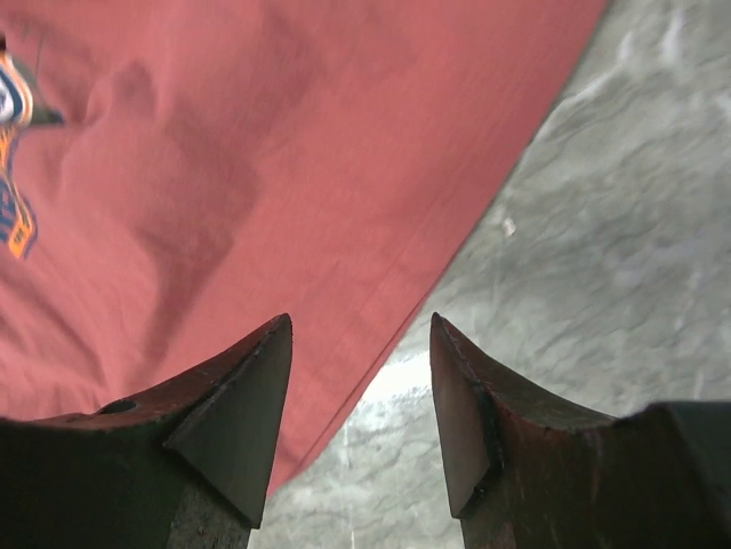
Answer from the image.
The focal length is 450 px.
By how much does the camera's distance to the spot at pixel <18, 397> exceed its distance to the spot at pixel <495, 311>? 5 in
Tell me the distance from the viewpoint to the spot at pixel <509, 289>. 8 in
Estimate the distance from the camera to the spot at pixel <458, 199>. 8 in
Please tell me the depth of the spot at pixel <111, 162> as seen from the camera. 10 in
